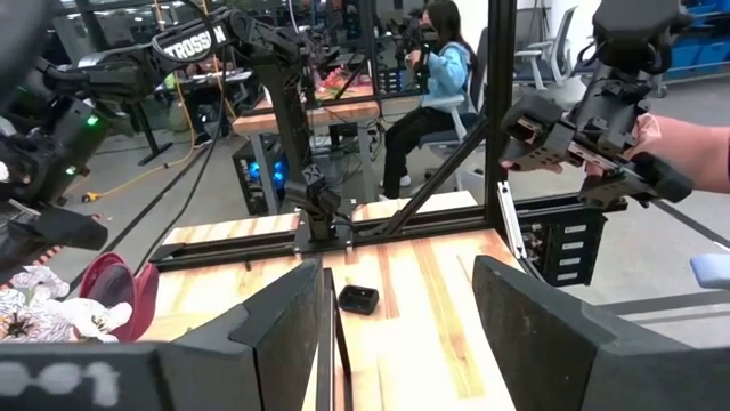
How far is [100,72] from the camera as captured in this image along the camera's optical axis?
0.40 m

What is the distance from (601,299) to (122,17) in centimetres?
522.0

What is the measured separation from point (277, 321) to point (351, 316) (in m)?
0.56

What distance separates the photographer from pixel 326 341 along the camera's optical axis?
1.082 ft

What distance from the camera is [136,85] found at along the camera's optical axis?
41.9 centimetres

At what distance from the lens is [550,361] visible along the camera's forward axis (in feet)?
0.23

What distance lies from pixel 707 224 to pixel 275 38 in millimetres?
2601

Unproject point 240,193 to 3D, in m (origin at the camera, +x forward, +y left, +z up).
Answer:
(3.160, 1.089, 0.132)

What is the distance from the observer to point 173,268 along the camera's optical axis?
785mm

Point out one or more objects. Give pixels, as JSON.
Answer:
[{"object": "seated person", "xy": [439, 69]}]

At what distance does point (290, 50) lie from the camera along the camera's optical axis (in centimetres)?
57.2

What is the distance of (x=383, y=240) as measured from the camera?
0.78 m

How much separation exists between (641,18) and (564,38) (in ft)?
12.51

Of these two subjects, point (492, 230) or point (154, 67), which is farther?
point (492, 230)

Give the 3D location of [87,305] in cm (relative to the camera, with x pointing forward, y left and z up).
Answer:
(16.7, 12.8, -4.4)

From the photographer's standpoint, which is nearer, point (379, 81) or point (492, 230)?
point (492, 230)

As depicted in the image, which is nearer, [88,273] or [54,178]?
[88,273]

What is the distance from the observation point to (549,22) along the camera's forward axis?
3.75 meters
